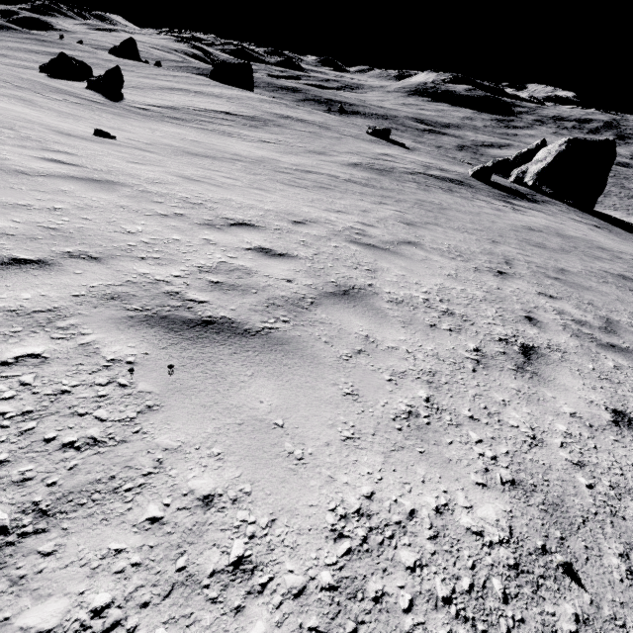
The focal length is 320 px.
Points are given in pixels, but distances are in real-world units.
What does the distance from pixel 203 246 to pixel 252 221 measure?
5.55 ft

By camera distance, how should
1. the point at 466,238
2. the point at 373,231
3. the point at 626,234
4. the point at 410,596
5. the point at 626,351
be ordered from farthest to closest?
the point at 626,234 → the point at 466,238 → the point at 373,231 → the point at 626,351 → the point at 410,596

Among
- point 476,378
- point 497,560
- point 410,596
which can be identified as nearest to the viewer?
point 410,596

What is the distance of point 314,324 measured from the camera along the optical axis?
9.17 feet

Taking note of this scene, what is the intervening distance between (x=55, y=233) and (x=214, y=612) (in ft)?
10.4

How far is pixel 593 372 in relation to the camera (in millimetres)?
3752

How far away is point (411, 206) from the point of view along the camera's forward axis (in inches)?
499

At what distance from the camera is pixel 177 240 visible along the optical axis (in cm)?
351

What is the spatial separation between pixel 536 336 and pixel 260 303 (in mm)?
3718

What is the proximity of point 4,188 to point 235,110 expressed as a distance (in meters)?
36.7

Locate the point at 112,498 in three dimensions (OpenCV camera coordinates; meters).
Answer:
(-0.74, 0.66, 1.14)

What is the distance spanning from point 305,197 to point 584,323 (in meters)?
7.08

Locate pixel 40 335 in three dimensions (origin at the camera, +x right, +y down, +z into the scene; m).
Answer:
(-1.48, 0.10, 1.70)

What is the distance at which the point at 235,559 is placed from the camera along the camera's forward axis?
3.61ft

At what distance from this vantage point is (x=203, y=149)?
13484mm

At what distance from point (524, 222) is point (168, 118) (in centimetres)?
2341

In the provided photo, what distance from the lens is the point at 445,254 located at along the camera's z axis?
7172 mm

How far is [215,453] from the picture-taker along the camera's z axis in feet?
4.67

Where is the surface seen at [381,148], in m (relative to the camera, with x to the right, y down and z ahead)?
(6.35, -16.42, 31.00)

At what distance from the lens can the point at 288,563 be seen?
114cm

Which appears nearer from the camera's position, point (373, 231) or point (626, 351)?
point (626, 351)

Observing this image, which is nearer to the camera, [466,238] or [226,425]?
[226,425]
